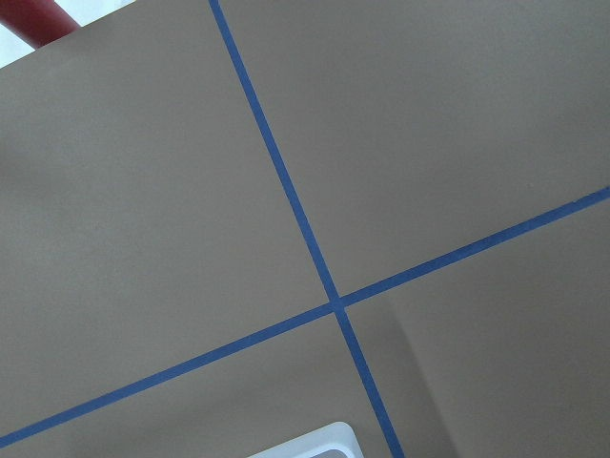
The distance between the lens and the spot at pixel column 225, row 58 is 47.1 centimeters.
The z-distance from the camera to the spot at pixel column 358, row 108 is 44.0 centimeters.
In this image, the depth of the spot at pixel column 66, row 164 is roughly 47.9 centimeters.
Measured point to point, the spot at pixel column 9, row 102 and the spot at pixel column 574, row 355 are 63.3 centimeters apart.
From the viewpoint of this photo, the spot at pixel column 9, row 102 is 50.3 centimeters away.
